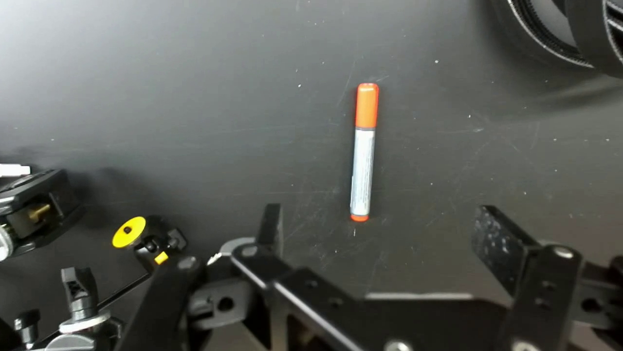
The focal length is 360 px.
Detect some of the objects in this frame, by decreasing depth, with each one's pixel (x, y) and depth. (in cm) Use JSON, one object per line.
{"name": "yellow round knob", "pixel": [129, 232], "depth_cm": 32.7}
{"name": "orange and white marker", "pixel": [367, 104], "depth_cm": 30.7}
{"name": "black metal clamp", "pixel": [89, 327], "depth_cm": 28.2}
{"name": "black metal clamp", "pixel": [36, 209], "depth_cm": 27.9}

